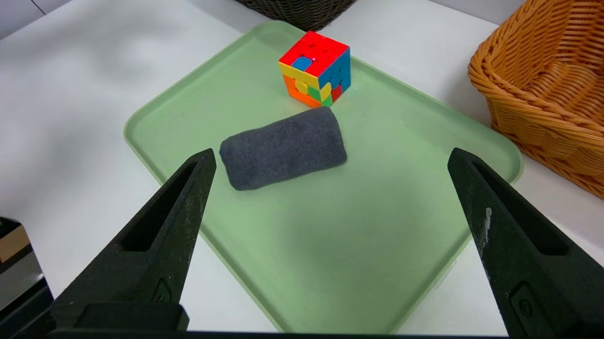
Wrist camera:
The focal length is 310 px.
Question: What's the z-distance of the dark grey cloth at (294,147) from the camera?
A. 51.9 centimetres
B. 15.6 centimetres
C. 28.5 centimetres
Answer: C

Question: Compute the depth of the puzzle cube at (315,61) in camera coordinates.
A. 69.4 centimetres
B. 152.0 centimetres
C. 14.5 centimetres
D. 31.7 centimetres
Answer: D

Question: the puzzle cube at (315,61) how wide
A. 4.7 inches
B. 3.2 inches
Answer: B

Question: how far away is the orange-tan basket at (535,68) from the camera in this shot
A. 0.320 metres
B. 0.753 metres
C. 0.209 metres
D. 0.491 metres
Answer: A

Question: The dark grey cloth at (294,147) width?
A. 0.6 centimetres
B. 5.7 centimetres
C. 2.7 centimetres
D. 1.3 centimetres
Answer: B

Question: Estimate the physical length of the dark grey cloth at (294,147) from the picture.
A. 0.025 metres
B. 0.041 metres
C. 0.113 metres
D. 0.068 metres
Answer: C

